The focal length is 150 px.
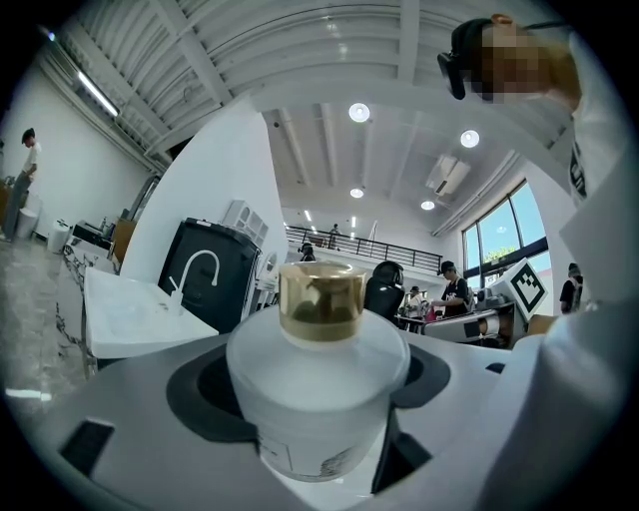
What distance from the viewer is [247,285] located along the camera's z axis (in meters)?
1.131

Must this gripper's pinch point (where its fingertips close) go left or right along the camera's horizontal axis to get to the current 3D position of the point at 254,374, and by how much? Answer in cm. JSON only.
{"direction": "left", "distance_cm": 3.9}

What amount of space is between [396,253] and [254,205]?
561.2cm

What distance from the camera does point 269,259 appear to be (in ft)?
11.989

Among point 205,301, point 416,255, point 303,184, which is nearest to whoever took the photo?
point 205,301

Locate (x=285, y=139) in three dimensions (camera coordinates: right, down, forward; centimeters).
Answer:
(-123.7, -444.2, 480.9)

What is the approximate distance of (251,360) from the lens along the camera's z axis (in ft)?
0.200

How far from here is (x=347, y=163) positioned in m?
5.546

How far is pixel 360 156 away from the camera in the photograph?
5.078 m

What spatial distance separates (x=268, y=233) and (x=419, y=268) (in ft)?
19.056

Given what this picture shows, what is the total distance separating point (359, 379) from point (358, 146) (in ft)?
20.928

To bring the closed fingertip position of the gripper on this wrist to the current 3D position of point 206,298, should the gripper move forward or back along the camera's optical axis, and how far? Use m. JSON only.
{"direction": "forward", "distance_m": 0.686}

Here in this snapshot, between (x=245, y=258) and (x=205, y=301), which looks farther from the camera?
(x=245, y=258)

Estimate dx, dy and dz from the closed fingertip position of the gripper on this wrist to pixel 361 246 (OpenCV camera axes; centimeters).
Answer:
(187.8, -47.1, 613.5)

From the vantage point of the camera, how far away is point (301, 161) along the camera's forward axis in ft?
18.882

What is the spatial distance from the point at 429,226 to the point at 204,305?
25.528 ft

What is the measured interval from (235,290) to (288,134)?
596.8cm

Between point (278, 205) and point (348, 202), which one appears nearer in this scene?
point (278, 205)

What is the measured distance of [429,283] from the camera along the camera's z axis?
17.616 ft

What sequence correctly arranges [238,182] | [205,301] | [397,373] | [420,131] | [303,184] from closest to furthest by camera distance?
[397,373] < [205,301] < [238,182] < [420,131] < [303,184]

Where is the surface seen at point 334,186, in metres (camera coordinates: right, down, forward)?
(0.823, -3.320, 6.742)

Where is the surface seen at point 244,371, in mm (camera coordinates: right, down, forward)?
(-36, 58, 59)

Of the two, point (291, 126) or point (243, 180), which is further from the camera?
point (291, 126)

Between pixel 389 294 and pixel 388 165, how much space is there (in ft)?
18.879

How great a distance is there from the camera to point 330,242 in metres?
6.681

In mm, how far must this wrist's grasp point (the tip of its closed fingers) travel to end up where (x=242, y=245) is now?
1002

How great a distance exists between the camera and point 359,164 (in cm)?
540.8
